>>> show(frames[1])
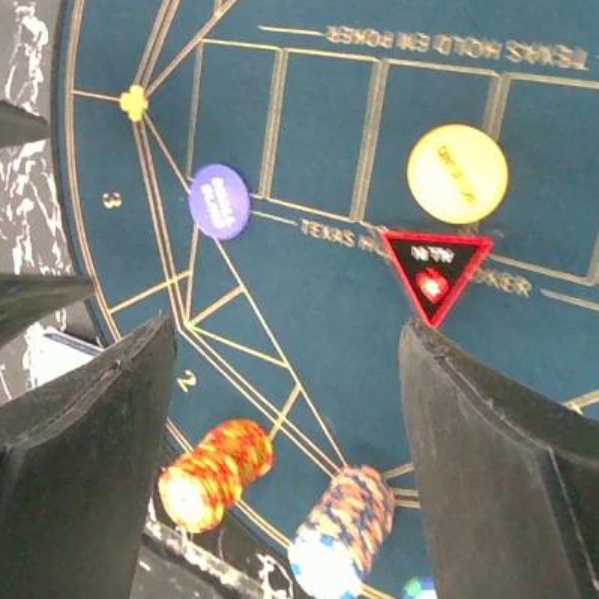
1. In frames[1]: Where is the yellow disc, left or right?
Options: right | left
right
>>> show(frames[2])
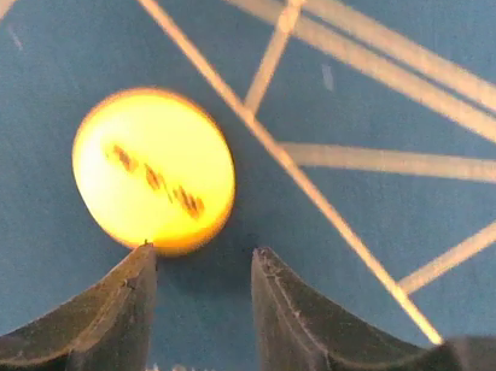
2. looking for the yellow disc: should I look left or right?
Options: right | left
left
